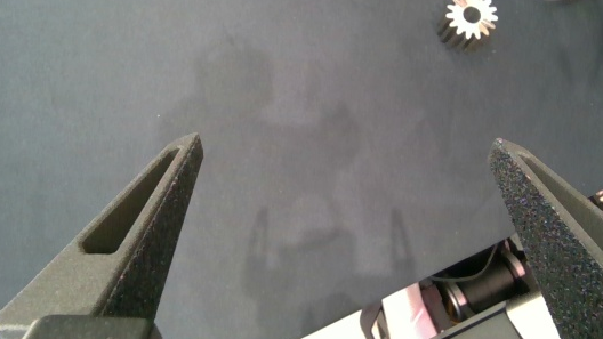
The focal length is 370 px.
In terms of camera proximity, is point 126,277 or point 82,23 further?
point 82,23

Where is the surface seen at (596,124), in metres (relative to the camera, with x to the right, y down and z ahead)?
(0.258, -0.039, 0.310)

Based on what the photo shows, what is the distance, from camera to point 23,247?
1.003 feet

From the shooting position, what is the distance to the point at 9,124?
318 mm

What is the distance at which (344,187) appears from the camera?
0.307m

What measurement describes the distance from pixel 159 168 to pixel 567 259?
4.14 inches

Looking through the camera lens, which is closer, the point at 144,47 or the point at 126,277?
the point at 126,277

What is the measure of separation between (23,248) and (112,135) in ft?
0.371

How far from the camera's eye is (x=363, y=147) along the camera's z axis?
31.1 cm

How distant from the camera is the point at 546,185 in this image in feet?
0.324

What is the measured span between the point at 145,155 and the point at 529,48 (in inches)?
13.65

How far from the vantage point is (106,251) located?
84 millimetres

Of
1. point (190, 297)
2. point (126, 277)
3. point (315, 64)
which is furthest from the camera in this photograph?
point (315, 64)

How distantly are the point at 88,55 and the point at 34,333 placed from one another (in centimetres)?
32.3

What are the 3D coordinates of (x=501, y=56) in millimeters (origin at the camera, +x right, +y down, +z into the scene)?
(178, -100, 318)

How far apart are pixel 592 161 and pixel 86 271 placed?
1.227ft

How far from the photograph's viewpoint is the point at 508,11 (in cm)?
32.2

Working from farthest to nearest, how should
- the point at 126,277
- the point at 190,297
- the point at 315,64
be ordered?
1. the point at 315,64
2. the point at 190,297
3. the point at 126,277

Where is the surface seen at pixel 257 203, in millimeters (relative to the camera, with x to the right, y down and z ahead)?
(-36, 28, 307)

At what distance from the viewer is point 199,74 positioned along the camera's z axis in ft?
1.050

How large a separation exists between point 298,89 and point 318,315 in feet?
0.611

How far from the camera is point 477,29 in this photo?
29.3cm
